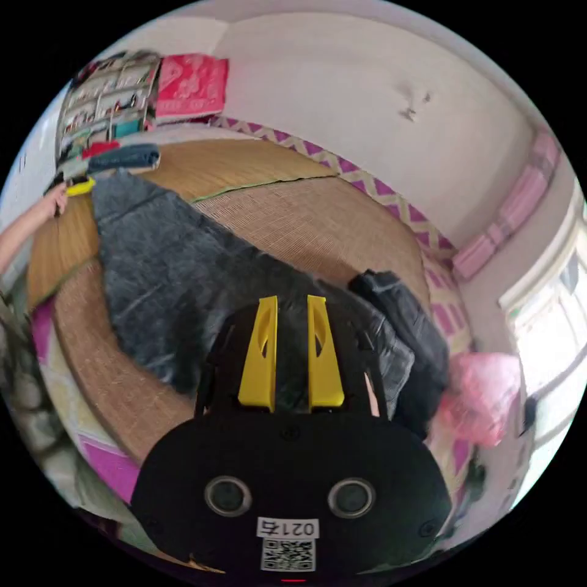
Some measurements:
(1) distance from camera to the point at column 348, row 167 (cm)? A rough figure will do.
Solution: 153 centimeters.
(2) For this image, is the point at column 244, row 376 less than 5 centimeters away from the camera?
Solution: Nope.
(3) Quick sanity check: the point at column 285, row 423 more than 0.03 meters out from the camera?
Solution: Yep.
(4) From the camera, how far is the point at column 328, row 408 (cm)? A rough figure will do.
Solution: Roughly 6 centimeters from the viewpoint.
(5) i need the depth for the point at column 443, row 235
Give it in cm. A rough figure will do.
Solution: 142 centimeters from the camera.
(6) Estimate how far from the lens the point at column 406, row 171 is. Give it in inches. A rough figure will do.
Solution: 50 inches or so.
